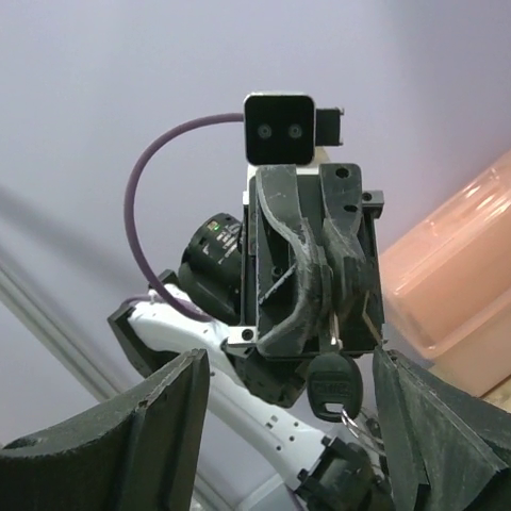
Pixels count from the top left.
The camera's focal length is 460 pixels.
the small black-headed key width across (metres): 0.020
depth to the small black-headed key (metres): 0.165
